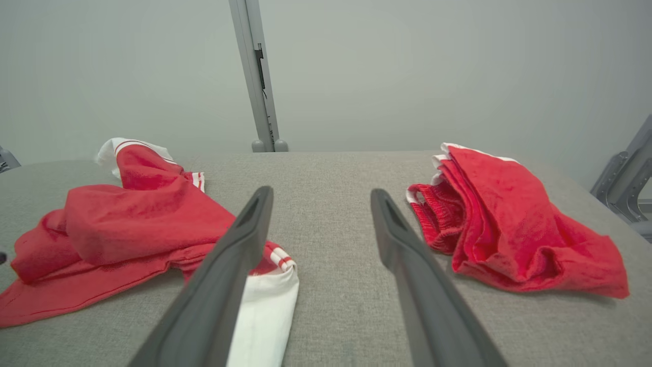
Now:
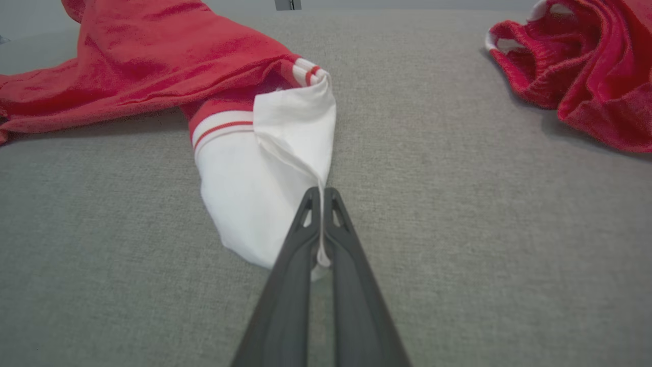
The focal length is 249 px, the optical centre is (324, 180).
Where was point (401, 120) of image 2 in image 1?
[344, 271]
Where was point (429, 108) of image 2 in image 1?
[364, 259]
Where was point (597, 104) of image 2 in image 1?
[472, 263]
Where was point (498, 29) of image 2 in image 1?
[413, 189]
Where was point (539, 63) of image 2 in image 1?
[439, 221]
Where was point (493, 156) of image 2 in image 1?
hidden
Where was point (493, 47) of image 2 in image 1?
[412, 200]
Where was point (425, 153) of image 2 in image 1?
[360, 303]
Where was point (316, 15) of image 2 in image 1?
[287, 164]
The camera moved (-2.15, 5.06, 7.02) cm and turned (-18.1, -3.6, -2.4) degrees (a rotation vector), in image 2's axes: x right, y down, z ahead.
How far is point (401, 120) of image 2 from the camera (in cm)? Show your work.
Match in image 1: (344, 271)
Lens distortion: small
Without the rotation = (344, 271) rotated by (18.1, 3.6, 2.4) degrees = (356, 190)
Disparity in y = 190 - 120 = 70 px
Pixels from centre = 190 - 180 = 10 px
Depth = (focal length * move down - pixels from centre * move ahead) / disparity = (249 * 5.06 - 10 * 7.02) / 70 = (1259.94 - 70.2) / 70 = 1189.74 / 70 = 17.0 cm
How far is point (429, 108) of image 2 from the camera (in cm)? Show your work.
Match in image 1: (364, 259)
Lens distortion: small
Without the rotation = (364, 259) rotated by (18.1, 3.6, 2.4) degrees = (376, 180)
Disparity in y = 180 - 108 = 72 px
Pixels from centre = 180 - 180 = 0 px
Depth = (focal length * move down - pixels from centre * move ahead) / disparity = (249 * 5.06 - 0 * 7.02) / 72 = (1259.94 - 0) / 72 = 1259.94 / 72 = 17.5 cm
